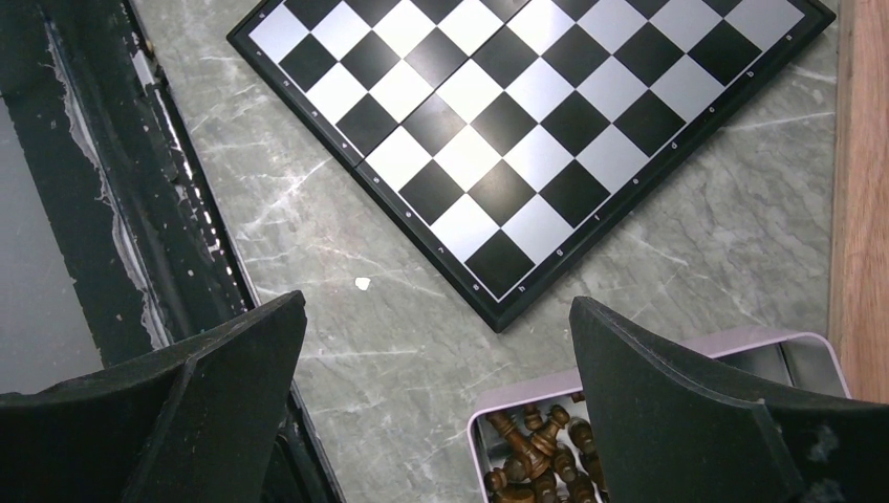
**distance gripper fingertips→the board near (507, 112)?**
Around 18.1cm

